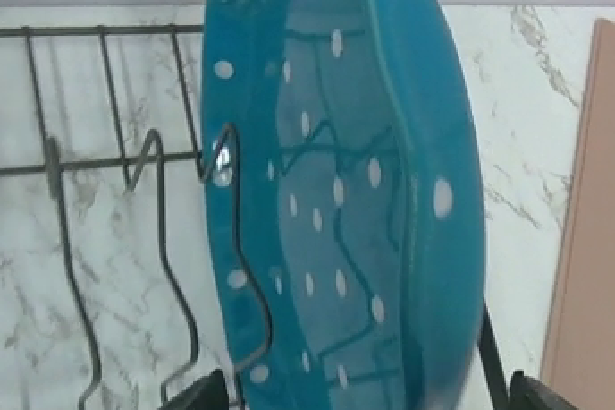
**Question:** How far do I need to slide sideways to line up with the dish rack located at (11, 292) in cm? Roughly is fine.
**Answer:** left by 15

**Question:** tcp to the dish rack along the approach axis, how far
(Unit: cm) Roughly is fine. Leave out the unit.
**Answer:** 11

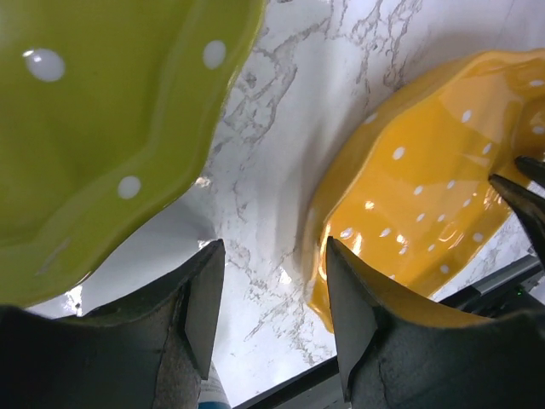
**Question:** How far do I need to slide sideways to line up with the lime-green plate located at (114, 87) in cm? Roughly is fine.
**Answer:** left by 4

